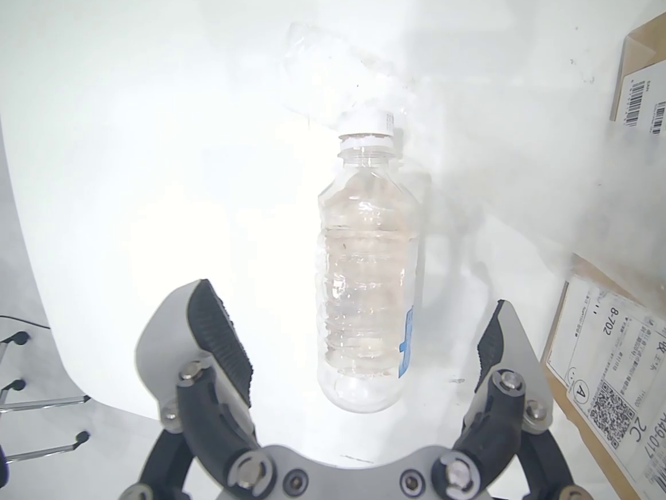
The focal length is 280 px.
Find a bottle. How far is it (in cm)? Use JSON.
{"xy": [368, 241], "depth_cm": 14.3}
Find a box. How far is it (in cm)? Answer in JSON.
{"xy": [620, 368], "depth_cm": 13.8}
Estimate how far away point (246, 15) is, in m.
0.157
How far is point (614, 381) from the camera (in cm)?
14.1
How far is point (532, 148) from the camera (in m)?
0.166
